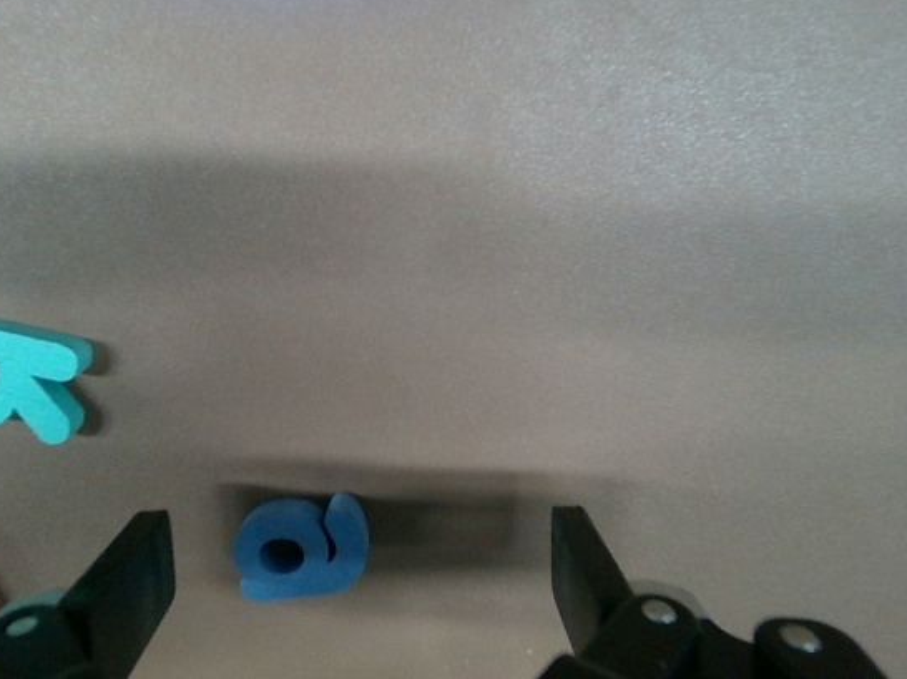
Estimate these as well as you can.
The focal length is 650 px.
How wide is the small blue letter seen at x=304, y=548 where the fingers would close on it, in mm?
34
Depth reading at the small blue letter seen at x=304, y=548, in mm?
157
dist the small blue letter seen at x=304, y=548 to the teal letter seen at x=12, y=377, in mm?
81
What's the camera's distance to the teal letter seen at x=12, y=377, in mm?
151
